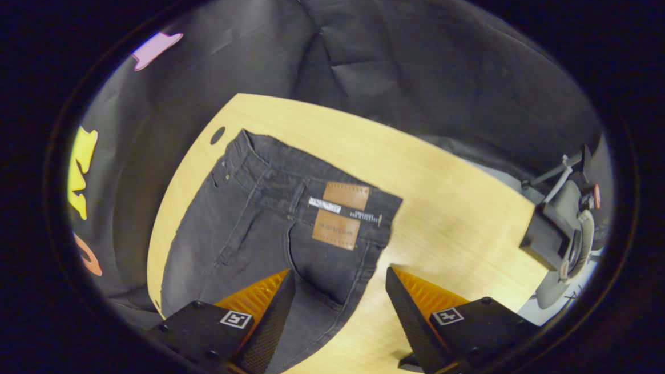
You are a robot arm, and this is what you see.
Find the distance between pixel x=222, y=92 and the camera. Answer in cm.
42.1
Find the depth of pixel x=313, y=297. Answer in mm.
149
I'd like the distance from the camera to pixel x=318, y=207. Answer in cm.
18.8
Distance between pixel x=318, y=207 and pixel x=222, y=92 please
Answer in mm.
541
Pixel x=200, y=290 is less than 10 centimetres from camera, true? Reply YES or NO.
NO.
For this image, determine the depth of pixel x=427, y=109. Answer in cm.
66.0
